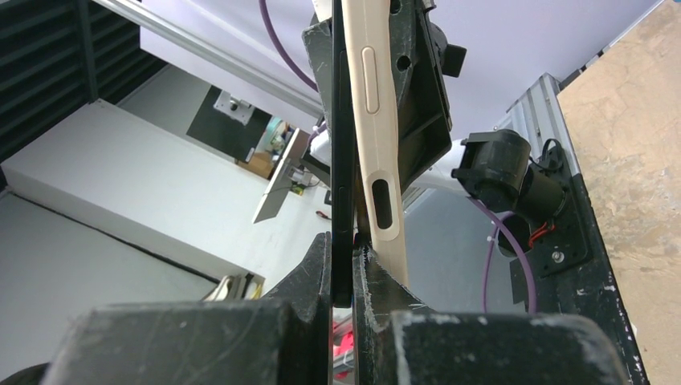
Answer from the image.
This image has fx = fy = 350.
How far does the camera sit from the cream case located at (373, 120) in metres?
Approx. 0.104 m
How much distance lies between the cream case located at (373, 120) and the black phone located at (340, 160), point to point in metres?
Approx. 0.018 m
Estimate depth: the spot at pixel (367, 165). Report lengths in metres.
Approx. 0.107 m
Between the spot at pixel (248, 176) and the black phone located at (340, 160), what's closest to the camera?
The black phone located at (340, 160)
If I'm looking through this camera, how far away is the spot at pixel (386, 253) in metres?
Approx. 0.115 m
Has the spot at pixel (81, 49) got more than 1.9 m of space between it and the camera? Write 1 for yes and 0 for no.
1
The spot at pixel (1, 155) and the spot at pixel (371, 28): which of them is farther from the lens?
The spot at pixel (1, 155)
